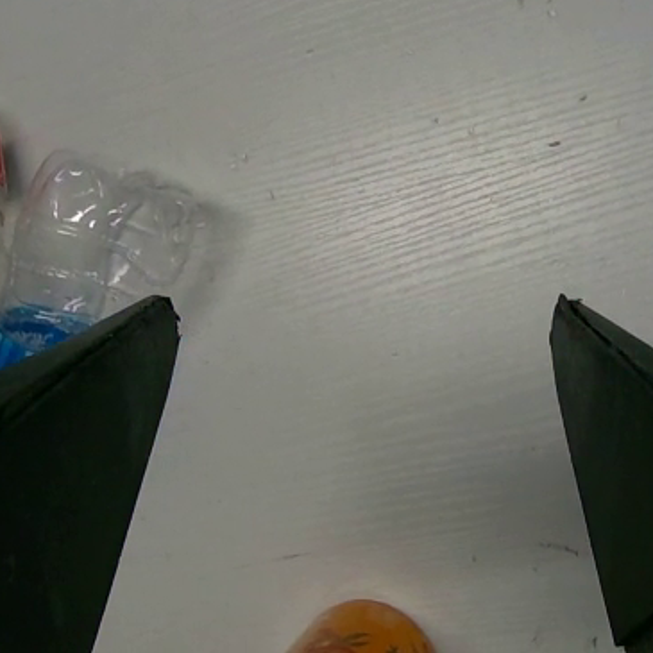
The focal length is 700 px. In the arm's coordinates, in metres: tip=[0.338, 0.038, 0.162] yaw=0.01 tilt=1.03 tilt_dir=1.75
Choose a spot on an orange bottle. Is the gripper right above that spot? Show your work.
Orange bottle: at (358, 628)
Going straight down, the gripper lands at: (476, 320)
Gap right in the image ≈ -0.043 m
Gap up in the image ≈ -0.120 m
Image right, in the arm's axes = (cos(yaw), sin(yaw)) = (cos(0.01), sin(0.01)) = (1.000, 0.010)
Image up, in the arm's axes = (-sin(yaw), cos(yaw)) = (-0.010, 1.000)
Move = gap right × image right + gap up × image up = -0.043 × (1.000, 0.010) + (-0.120) × (-0.010, 1.000) = (-0.042, -0.120) m
Target = tip + move = (0.338, 0.038) + (-0.042, -0.120) = (0.296, -0.082) m
Distance to move = √((-0.042)² + (-0.120)²) = 0.127 m
Lined up (within 0.02 m)? 0.127 ≥ 0.02, so no
